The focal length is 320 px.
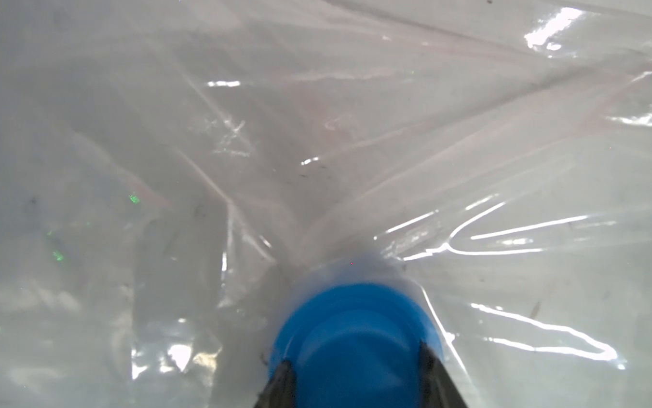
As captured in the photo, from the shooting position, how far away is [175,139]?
9.7cm

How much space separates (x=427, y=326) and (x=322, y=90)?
7.5 centimetres

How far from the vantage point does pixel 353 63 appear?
0.097 meters

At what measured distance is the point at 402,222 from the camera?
0.339 feet

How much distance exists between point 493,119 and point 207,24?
91 millimetres

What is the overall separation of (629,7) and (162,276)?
174mm

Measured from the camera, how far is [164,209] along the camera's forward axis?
99 millimetres

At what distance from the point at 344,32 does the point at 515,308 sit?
103 millimetres

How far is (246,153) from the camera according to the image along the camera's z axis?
9.8cm

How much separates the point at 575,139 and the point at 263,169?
104 millimetres

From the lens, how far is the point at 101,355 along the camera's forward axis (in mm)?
102

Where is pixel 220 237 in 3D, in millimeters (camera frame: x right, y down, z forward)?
(-31, 9, 101)

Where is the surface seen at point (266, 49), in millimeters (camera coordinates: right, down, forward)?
(-17, -43, 95)

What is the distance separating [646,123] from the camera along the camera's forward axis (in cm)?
10.4

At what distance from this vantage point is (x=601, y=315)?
11.1cm

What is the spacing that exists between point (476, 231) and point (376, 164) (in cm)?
4.0

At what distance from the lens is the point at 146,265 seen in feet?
0.329

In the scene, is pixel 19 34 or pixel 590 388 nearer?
pixel 19 34

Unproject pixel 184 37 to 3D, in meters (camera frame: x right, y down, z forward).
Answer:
(-0.039, -0.044, 0.094)
